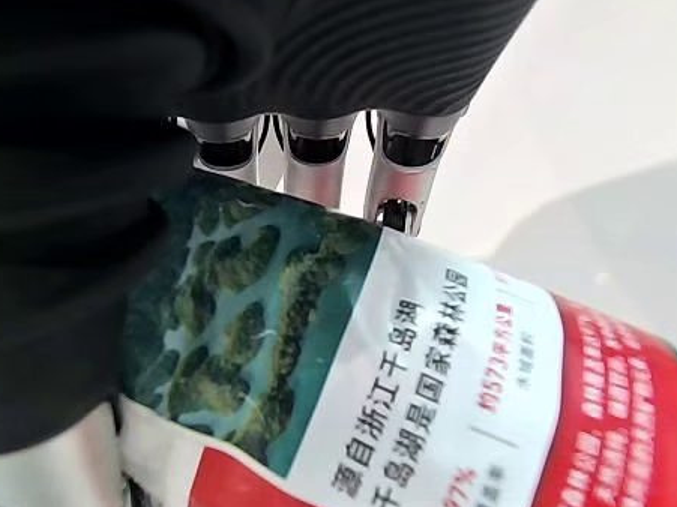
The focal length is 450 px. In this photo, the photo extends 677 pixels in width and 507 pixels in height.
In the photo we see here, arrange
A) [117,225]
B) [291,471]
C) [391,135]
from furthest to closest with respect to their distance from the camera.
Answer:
[391,135] → [291,471] → [117,225]

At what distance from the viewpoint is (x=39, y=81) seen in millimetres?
38

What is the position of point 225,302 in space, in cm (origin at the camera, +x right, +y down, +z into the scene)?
(-2.1, 0.9, 8.3)

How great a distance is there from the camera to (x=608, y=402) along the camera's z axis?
8.0 cm

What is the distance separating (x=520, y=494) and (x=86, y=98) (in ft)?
0.26

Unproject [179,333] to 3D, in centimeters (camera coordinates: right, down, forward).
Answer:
(-2.9, 1.5, 8.0)

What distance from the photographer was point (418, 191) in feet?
0.42

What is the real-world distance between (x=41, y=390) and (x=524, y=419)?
0.07 m

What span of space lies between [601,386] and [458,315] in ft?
0.08

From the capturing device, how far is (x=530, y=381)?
3.13 inches

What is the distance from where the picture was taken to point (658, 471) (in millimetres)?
75

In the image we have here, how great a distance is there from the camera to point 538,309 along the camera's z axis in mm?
88

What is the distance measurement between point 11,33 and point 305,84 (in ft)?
0.15

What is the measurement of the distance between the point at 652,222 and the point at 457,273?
0.15 metres

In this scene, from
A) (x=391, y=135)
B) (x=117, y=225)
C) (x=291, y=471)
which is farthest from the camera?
(x=391, y=135)

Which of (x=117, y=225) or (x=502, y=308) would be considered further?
(x=502, y=308)

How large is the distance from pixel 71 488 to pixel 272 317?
4.1 centimetres

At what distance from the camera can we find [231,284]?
84mm

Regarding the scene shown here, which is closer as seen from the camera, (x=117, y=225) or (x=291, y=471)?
(x=117, y=225)

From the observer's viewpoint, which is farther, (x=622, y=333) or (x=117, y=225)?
(x=622, y=333)

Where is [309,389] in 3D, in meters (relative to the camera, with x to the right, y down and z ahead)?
(-0.005, 0.023, 0.077)

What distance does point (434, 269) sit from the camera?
0.290 ft

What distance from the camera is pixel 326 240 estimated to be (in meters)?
0.09
